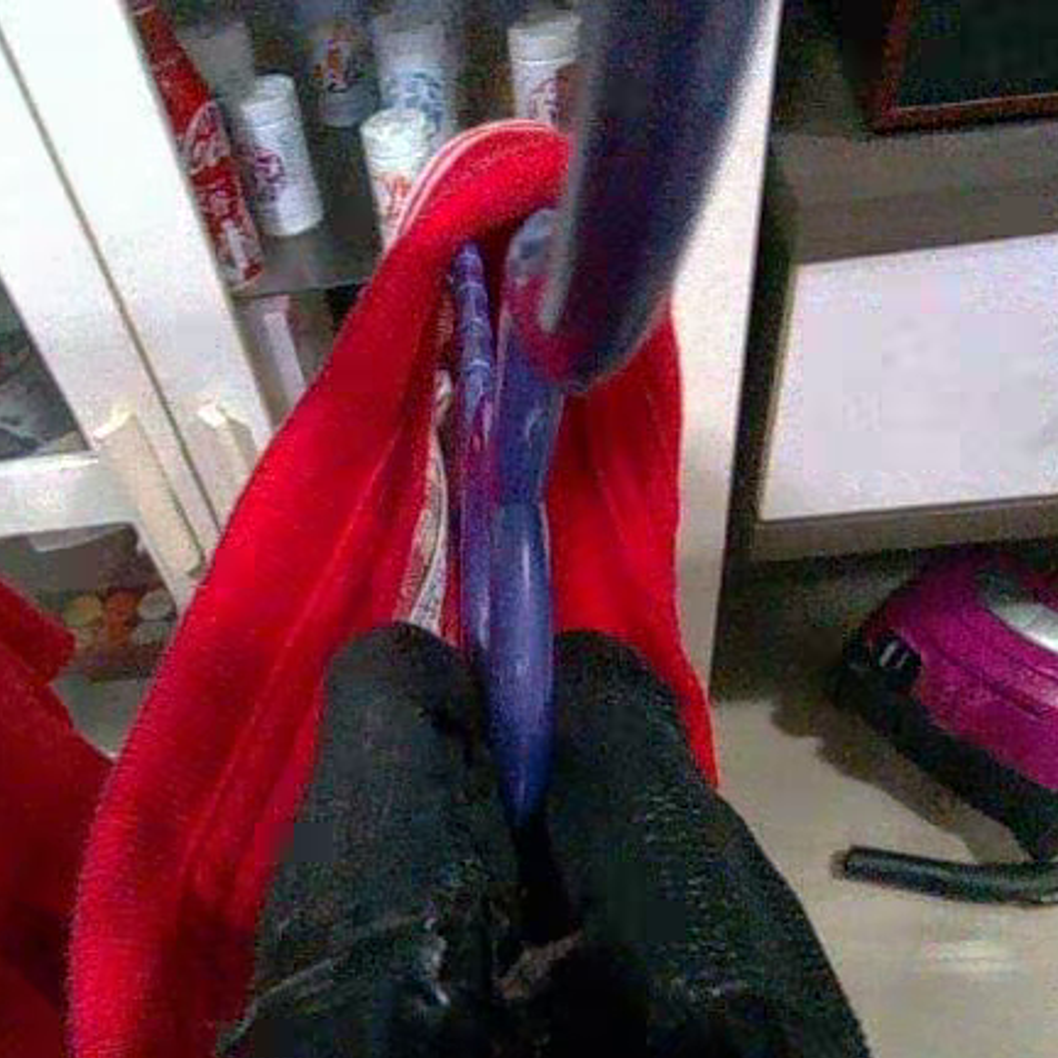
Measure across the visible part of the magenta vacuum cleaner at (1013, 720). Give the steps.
Real span ≈ 29.3 cm
Opposite edges: (1013, 559), (1013, 902)
Span in the image = 902 − 559 = 343 px
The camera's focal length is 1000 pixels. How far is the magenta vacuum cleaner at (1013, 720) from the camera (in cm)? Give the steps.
Distance from the camera = focal length × real span / span in the image = 1000 × 29.3 / 343 = 85.4 cm
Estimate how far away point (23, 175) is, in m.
0.54
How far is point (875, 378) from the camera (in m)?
0.62
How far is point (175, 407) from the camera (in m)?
0.65
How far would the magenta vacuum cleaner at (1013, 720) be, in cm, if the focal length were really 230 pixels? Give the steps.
Distance from the camera = focal length × real span / span in the image = 230 × 29.3 / 343 = 19.6 cm
